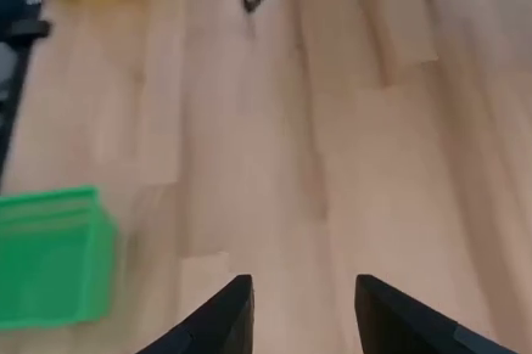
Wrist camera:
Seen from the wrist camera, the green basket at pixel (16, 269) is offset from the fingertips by 25.0 centimetres to the left.
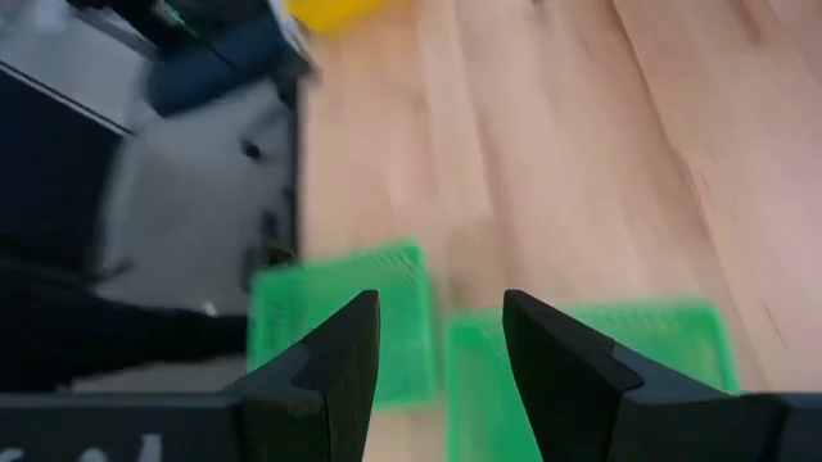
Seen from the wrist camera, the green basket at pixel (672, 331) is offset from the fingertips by 15.6 centimetres to the right.
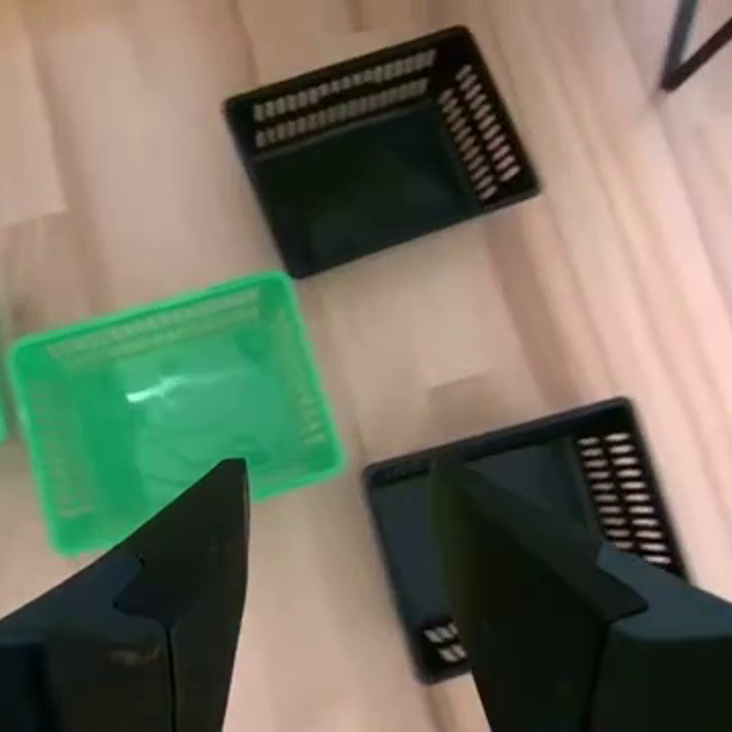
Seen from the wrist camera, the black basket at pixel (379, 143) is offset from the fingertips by 5.1 centimetres to the right.
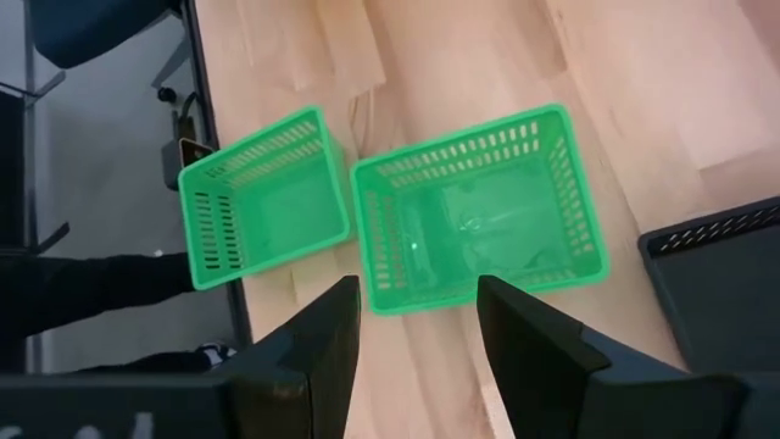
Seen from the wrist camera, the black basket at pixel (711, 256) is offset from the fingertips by 19.9 centimetres to the right.
